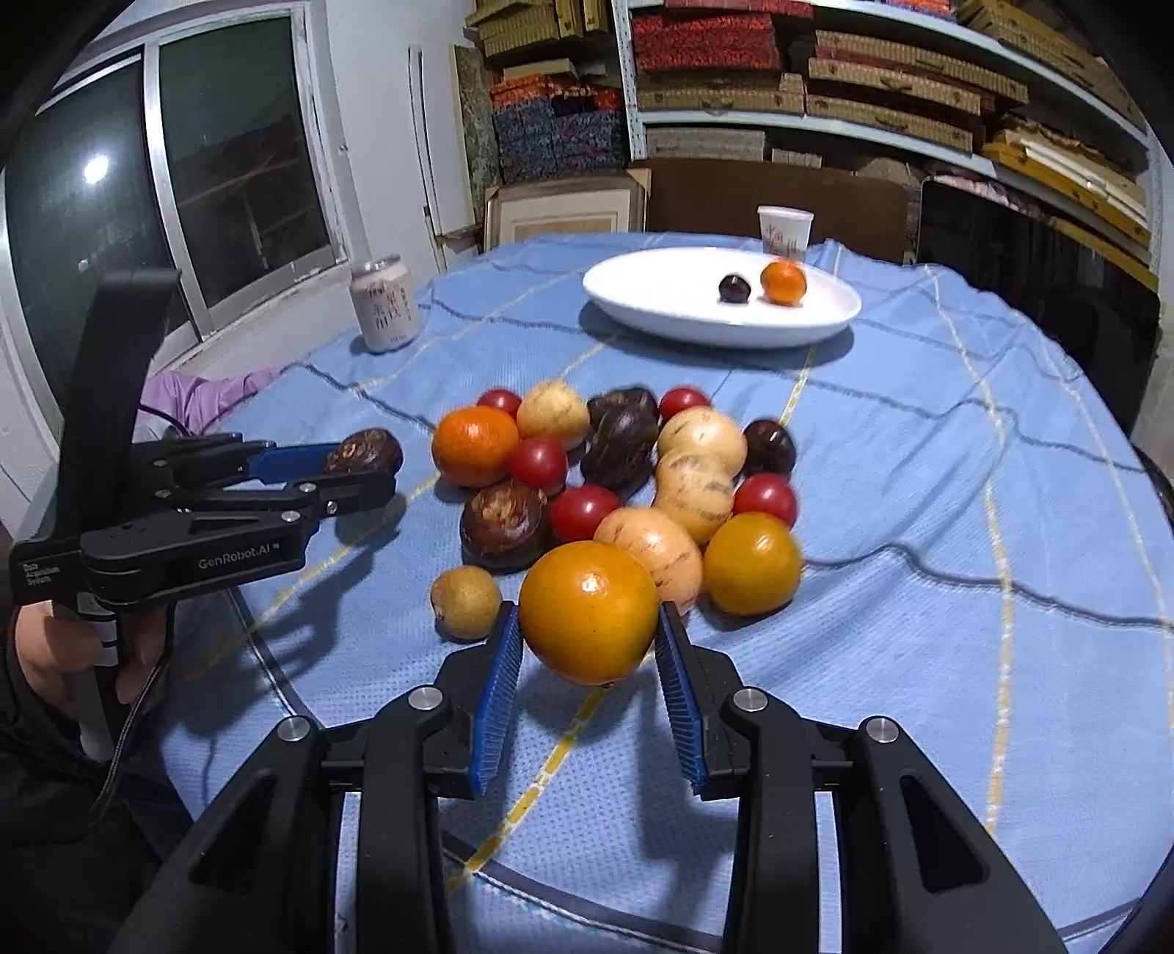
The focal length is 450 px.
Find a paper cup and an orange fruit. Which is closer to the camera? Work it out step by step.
Paper cup: pixel (784, 227), depth ~ 44.2 cm
Orange fruit: pixel (475, 442), depth ~ 21.2 cm
Depths: 21.2 < 44.2
Closer to the camera: orange fruit
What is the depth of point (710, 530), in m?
0.168
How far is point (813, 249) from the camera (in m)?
0.569
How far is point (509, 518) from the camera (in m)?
0.187
